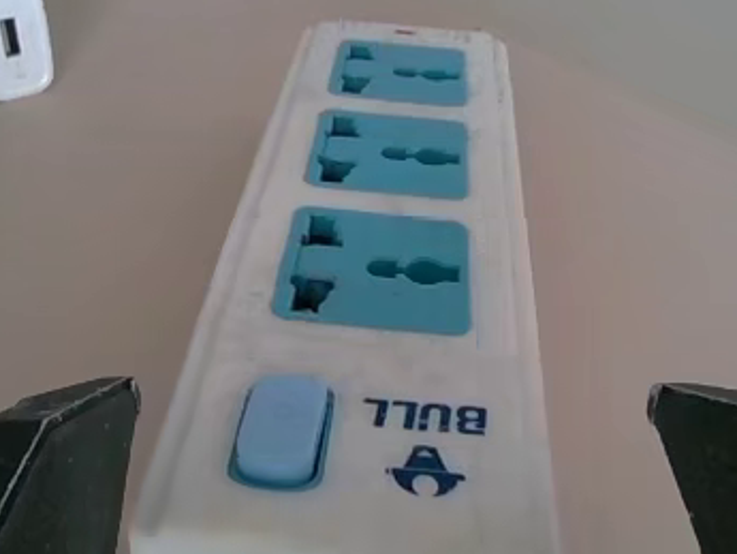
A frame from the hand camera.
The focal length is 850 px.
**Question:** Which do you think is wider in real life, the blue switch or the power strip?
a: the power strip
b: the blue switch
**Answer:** a: the power strip

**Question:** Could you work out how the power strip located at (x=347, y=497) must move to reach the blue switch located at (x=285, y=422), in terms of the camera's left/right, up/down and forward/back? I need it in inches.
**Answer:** 0.3 inches to the left, 0.4 inches up, 0.2 inches forward

